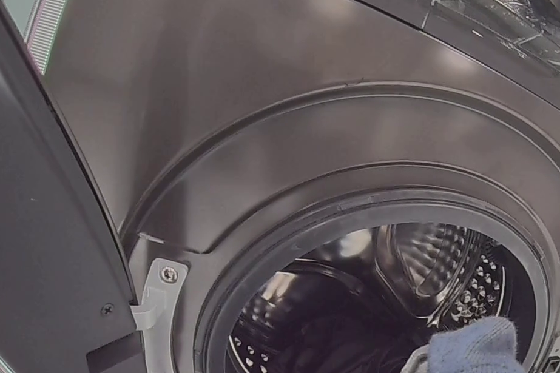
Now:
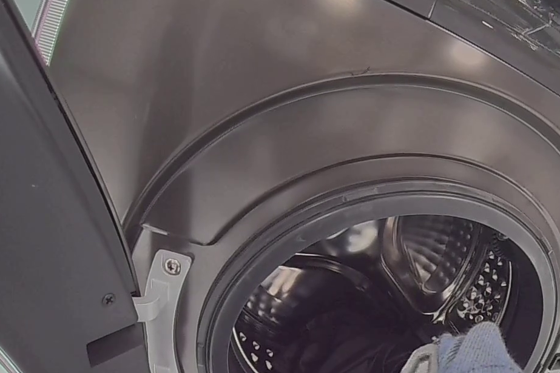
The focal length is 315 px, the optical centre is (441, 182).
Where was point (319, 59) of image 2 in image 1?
[314, 69]
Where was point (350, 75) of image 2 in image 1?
[345, 85]
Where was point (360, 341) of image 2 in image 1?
[354, 345]
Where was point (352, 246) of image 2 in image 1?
[346, 251]
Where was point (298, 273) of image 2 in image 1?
[292, 278]
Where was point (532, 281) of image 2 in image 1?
[525, 285]
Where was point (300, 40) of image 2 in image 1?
[295, 51]
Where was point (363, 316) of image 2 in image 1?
[358, 320]
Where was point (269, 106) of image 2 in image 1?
[264, 116]
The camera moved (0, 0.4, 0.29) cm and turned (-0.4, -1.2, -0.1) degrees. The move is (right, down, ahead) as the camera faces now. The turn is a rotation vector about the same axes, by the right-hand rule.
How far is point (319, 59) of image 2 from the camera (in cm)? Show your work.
In image 1: (314, 69)
Lens distortion: too large to triangulate
Depth ≈ 15.9 cm
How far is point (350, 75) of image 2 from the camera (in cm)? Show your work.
In image 1: (345, 85)
Lens distortion: small
Without the rotation = (345, 85) rotated by (0.4, 1.2, 0.1) degrees = (352, 83)
Shift in y = 83 − 75 = 8 px, too small to triangulate
Depth ≈ 16.9 cm
